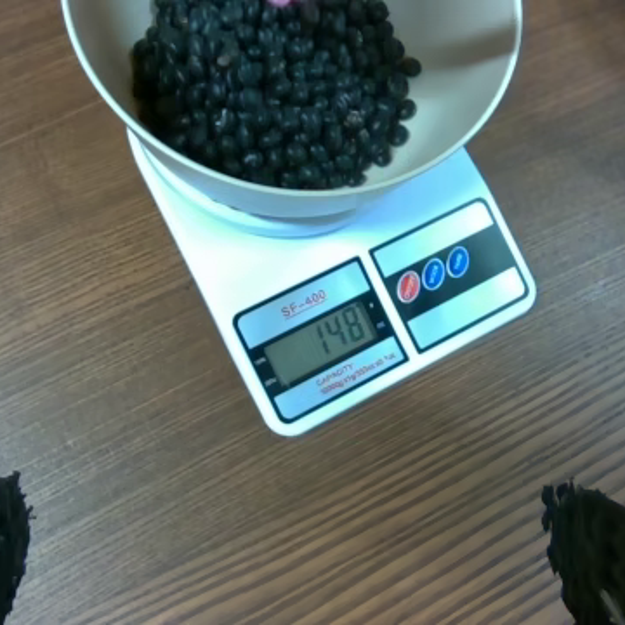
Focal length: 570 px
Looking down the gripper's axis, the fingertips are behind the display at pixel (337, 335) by 164 millimeters.
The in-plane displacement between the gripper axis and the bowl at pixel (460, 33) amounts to 69 millimeters to the right and 74 millimeters up.
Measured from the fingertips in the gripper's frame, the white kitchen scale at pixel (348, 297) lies 22 millimeters to the right, 39 millimeters down and 173 millimeters forward.
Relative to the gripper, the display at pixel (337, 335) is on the right.
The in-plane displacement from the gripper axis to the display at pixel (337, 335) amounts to 17 millimeters to the right and 54 millimeters down.
